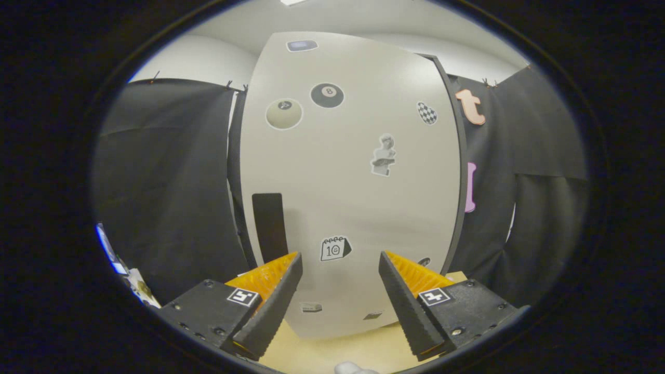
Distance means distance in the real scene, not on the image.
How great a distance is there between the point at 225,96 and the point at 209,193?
29.64 inches

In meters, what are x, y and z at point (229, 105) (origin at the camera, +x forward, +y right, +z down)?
(0.814, -0.737, -0.657)

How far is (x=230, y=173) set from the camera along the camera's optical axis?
2.920ft

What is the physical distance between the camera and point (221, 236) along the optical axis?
0.81 meters

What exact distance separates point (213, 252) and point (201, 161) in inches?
24.83

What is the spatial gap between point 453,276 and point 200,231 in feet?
4.60

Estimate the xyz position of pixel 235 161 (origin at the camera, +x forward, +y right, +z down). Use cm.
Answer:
(87.3, -62.6, -19.6)

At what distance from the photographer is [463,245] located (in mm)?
700

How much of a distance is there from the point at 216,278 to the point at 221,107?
1.28m

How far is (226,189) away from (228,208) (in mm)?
135

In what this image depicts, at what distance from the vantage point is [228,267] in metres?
0.80

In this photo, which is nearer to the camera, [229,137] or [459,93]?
[459,93]

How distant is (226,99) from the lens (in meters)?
0.78

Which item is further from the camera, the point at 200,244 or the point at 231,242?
the point at 231,242

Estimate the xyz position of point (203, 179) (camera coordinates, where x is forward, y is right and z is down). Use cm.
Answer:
(72.4, -76.6, -6.0)

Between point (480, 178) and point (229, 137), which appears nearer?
point (480, 178)

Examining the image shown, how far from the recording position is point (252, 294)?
6.8cm

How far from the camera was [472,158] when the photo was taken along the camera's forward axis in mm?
641

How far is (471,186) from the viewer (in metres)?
0.66

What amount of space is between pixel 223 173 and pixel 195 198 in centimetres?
26.5

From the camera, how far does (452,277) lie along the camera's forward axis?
566 millimetres
